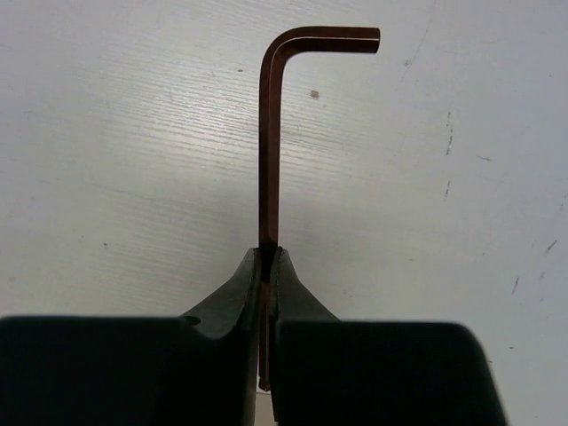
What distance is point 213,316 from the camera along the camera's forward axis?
0.256 feet

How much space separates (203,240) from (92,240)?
0.080m

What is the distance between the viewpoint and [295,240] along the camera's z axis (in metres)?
0.266

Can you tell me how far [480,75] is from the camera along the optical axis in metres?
0.264

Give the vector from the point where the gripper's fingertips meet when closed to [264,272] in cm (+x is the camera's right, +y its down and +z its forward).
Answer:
(-0.1, 0.2, -2.6)

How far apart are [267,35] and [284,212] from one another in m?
0.127

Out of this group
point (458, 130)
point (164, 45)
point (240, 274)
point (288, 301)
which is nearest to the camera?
point (288, 301)

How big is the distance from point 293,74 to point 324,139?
5.2 cm

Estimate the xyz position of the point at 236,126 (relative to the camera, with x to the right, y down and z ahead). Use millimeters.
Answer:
(-34, -66, 250)

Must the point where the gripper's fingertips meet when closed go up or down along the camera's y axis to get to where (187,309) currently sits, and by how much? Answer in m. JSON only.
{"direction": "down", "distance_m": 0.053}

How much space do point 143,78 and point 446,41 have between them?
223 mm

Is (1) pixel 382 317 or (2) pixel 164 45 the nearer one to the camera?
(2) pixel 164 45

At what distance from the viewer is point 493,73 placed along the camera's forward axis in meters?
0.265

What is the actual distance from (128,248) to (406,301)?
0.221 m

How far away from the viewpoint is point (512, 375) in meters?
0.301

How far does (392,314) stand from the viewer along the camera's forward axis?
0.925 feet

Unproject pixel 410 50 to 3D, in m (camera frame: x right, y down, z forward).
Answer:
(0.094, -0.125, 0.256)

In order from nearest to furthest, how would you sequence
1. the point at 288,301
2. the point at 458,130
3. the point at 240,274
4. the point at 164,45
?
the point at 288,301
the point at 240,274
the point at 164,45
the point at 458,130

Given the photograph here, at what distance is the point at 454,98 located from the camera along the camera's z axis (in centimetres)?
26.4

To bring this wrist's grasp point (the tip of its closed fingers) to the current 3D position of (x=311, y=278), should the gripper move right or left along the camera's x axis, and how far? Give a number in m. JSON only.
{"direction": "right", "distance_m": 0.028}

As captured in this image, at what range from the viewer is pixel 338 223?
0.877 feet

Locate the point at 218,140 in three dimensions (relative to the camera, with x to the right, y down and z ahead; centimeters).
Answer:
(-4.7, -5.6, 25.0)

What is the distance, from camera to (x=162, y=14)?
0.235 m

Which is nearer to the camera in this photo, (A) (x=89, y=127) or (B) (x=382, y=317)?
(A) (x=89, y=127)

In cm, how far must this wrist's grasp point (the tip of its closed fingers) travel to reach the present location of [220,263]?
12.1

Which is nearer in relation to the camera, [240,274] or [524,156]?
[240,274]

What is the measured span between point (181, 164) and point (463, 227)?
0.739 ft
